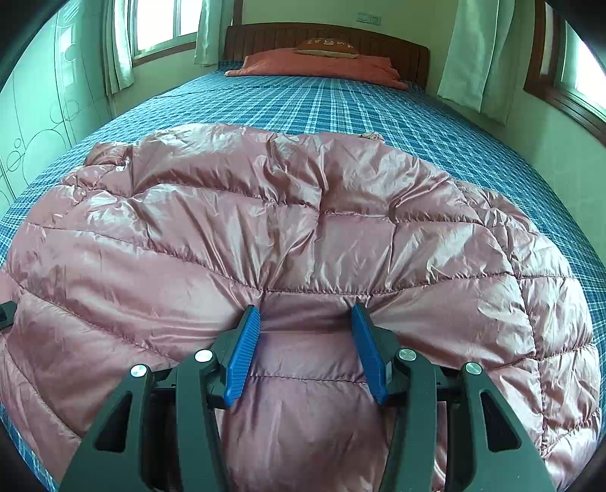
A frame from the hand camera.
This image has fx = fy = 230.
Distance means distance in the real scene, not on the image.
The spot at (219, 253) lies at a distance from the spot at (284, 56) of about 138.0 centimetres.
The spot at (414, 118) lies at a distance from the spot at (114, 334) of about 66.0 centimetres.
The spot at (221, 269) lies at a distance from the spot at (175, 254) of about 3.1 centimetres.
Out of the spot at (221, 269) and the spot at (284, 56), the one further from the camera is the spot at (284, 56).
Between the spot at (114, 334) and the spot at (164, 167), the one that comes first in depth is the spot at (114, 334).
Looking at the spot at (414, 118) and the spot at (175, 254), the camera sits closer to the spot at (175, 254).
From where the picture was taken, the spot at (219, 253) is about 12.7 centimetres away.
